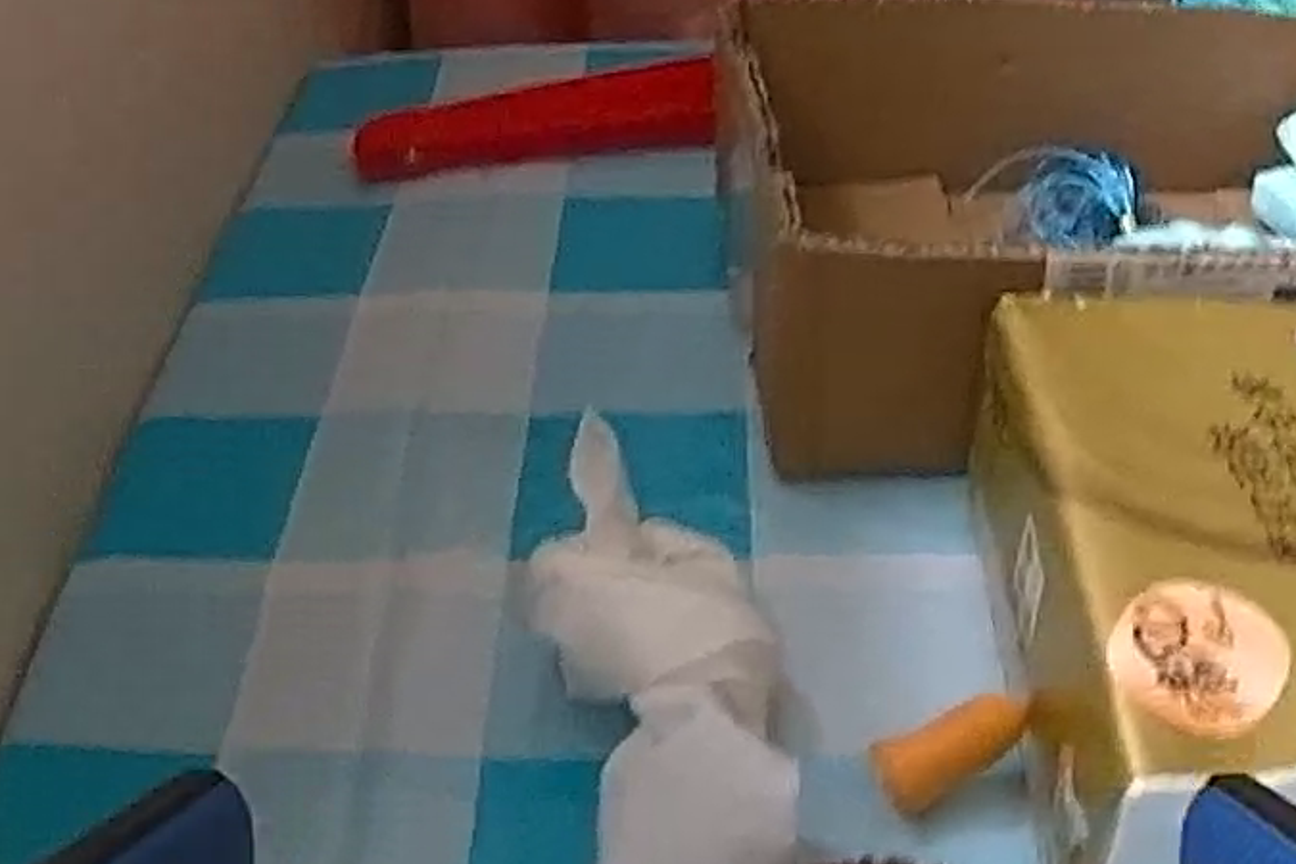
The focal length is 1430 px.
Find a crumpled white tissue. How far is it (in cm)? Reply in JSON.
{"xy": [667, 667], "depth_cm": 26.1}
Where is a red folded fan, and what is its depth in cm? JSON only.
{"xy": [542, 120], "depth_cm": 47.5}
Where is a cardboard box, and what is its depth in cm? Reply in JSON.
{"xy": [1137, 264], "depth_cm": 30.1}
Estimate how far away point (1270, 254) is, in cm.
30.6
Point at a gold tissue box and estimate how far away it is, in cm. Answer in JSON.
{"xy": [1272, 638], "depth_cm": 21.6}
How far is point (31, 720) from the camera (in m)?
0.283
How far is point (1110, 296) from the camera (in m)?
0.304
